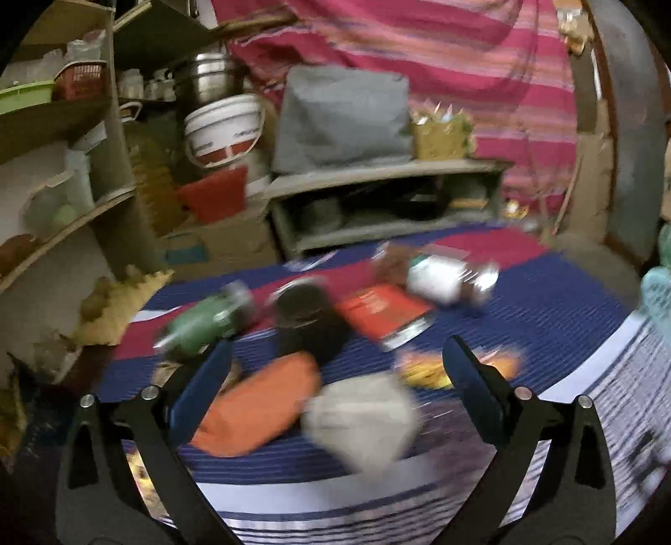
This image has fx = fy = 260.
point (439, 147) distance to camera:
69.3 centimetres
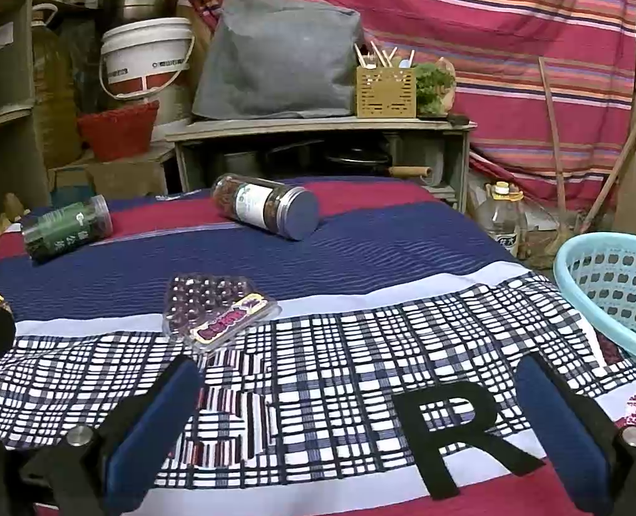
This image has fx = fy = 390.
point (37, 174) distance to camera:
77.0 centimetres
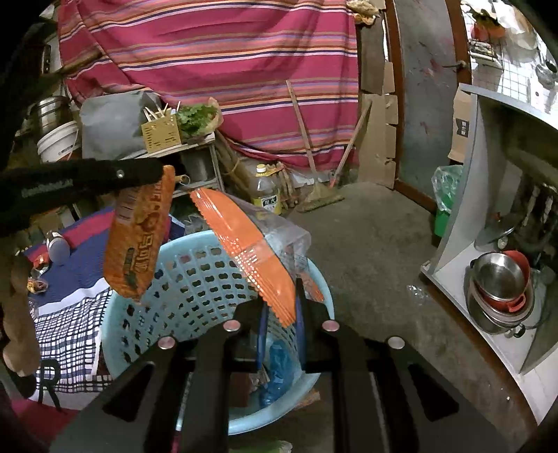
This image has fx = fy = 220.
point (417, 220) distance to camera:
112.3 centimetres
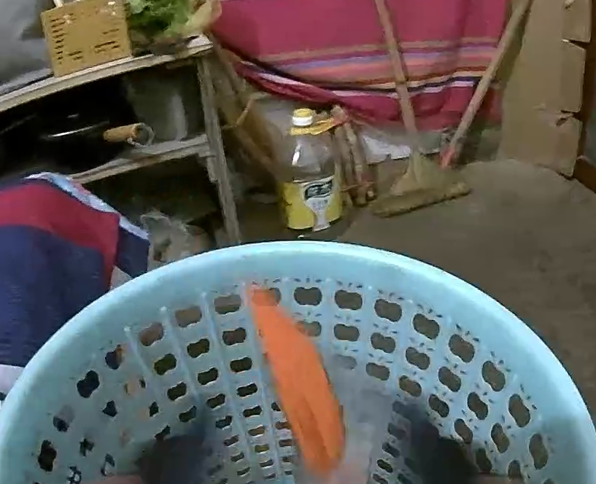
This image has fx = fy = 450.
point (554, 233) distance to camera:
113.1 centimetres
